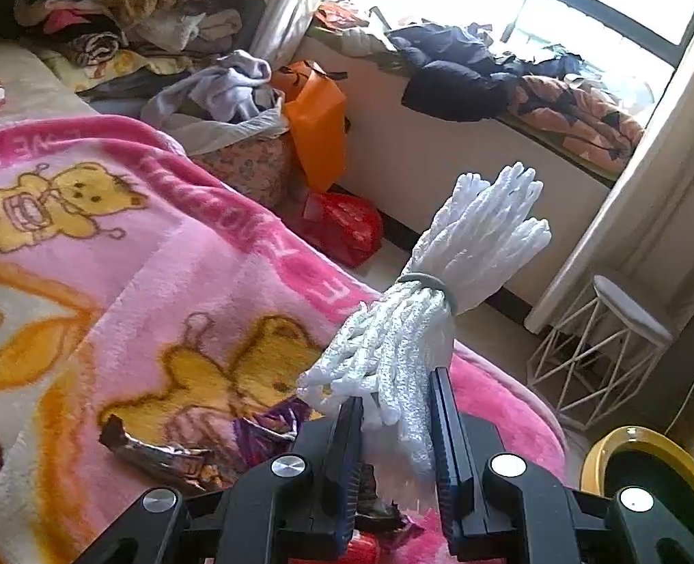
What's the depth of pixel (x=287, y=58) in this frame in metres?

Approximately 1.65m

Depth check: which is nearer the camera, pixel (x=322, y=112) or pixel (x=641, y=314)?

Pixel (x=641, y=314)

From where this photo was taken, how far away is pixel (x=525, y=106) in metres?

Approximately 1.27m

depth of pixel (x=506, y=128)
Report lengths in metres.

Approximately 1.33m

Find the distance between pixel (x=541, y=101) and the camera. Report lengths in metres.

Approximately 1.25m

